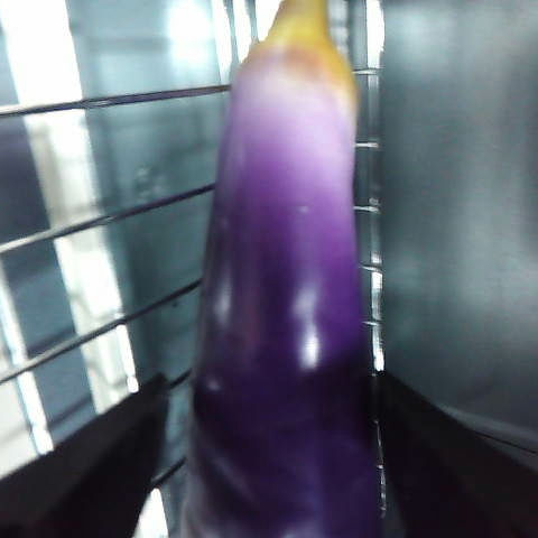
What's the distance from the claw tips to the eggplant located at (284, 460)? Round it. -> ~2 centimeters
